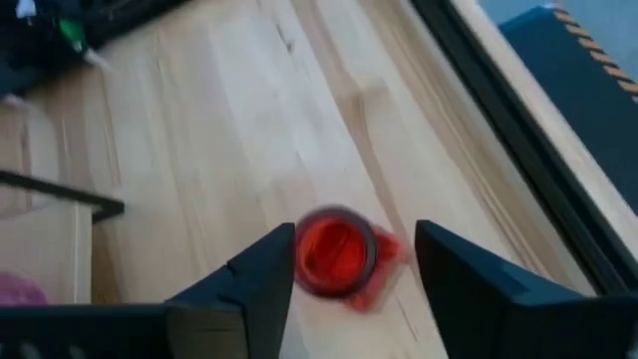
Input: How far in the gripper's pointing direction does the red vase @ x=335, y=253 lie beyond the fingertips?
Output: 1.9cm
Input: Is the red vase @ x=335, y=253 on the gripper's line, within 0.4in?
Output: no
